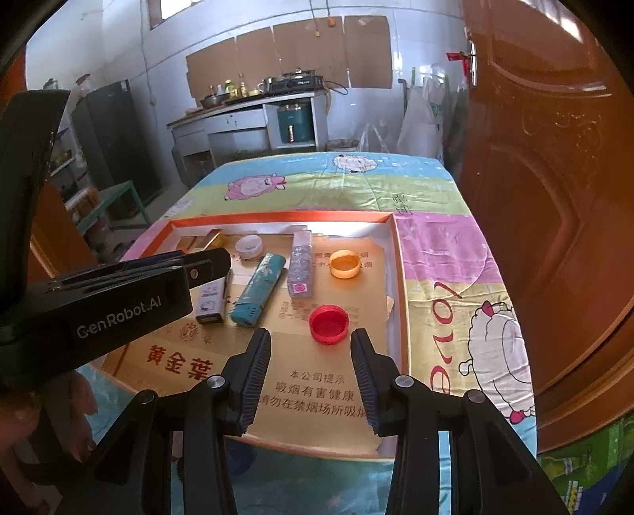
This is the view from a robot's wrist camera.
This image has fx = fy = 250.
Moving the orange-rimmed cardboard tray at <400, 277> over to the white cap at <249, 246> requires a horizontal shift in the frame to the left.
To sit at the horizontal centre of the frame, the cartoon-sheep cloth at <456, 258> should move left.
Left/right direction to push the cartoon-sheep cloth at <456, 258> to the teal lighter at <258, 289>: left.
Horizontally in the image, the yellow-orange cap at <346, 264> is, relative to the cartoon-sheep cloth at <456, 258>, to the left.
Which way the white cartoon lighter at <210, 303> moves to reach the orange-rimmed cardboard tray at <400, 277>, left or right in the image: right.
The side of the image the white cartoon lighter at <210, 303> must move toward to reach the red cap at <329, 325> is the right.
